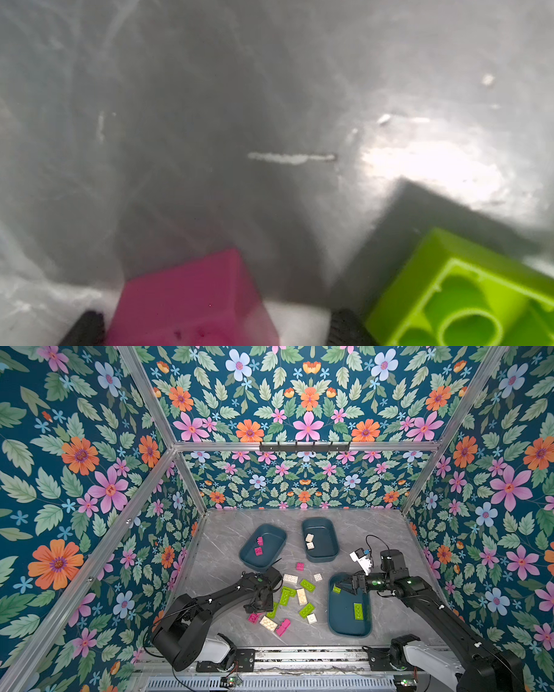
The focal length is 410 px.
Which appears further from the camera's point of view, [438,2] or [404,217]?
[404,217]

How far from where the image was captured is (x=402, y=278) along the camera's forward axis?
0.333 ft

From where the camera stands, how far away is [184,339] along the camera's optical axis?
8.7 cm

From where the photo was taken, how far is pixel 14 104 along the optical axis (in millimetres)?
82

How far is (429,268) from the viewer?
0.093 meters

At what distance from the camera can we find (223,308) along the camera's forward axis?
0.087 meters

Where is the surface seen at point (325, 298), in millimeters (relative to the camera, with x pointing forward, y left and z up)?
(110, -11, -28)

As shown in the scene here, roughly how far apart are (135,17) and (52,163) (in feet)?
0.126

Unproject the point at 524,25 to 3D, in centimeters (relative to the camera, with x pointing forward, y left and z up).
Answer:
(8.0, -4.6, 2.6)

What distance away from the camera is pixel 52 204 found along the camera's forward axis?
0.310ft

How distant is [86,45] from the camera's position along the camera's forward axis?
77mm

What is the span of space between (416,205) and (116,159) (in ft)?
0.221

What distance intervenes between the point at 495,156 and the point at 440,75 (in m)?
0.022

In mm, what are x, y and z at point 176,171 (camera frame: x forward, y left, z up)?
(91, 23, 1)

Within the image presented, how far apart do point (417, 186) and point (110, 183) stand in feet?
0.225

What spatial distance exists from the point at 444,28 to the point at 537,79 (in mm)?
21

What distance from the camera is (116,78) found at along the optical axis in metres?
0.080

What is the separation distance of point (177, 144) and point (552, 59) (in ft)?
0.248

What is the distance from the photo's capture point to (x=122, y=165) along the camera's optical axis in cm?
9.0
